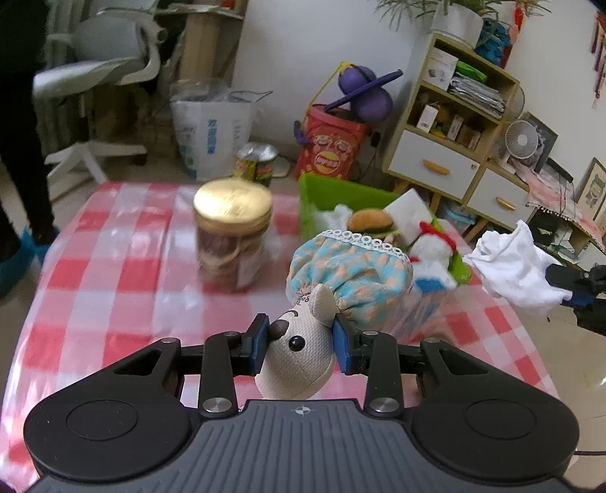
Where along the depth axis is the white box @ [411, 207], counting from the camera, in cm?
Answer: 45.0
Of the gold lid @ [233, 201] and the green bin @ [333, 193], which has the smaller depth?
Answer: gold lid
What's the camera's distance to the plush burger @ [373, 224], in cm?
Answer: 38.2
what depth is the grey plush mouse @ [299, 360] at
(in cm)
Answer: 12.5
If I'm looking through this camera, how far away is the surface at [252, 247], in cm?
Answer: 29.0
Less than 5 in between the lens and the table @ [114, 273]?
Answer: no
